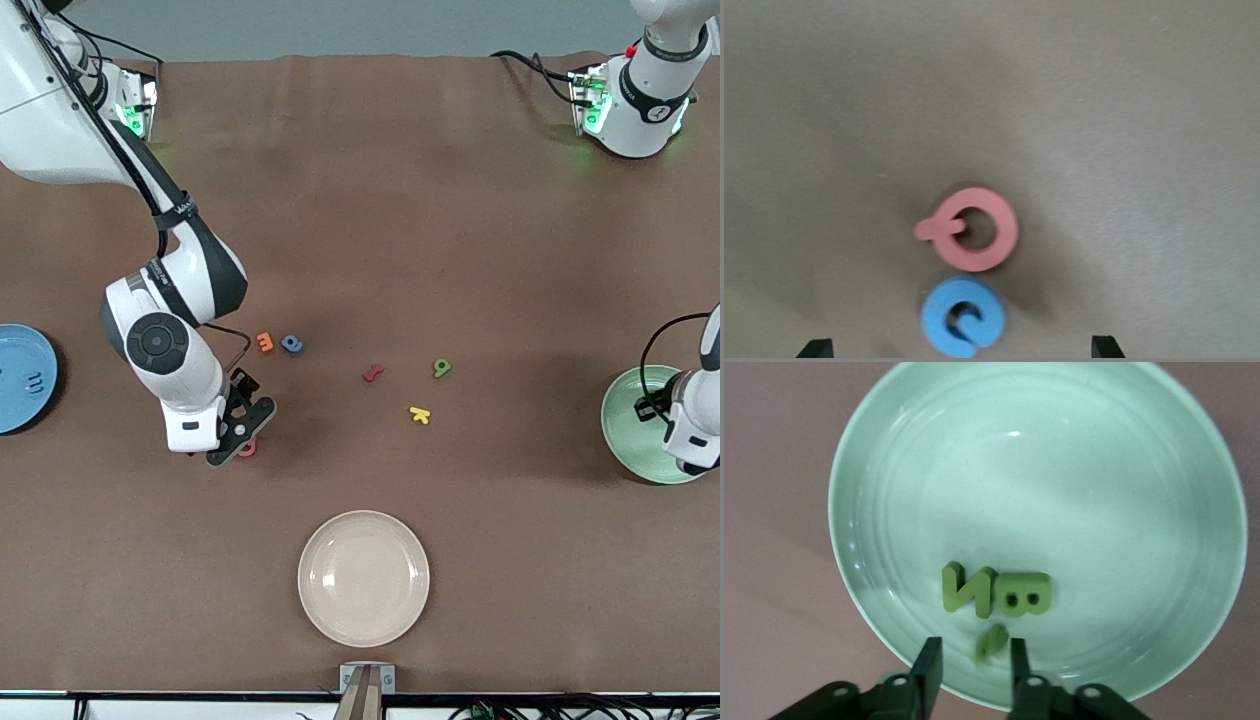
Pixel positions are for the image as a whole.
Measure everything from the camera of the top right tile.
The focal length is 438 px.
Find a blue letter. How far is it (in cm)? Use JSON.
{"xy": [962, 318], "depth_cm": 17.2}
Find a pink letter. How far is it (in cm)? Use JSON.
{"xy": [976, 229], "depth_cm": 17.5}
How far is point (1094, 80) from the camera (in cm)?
16.9
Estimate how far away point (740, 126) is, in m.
0.171
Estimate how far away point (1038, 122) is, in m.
0.171
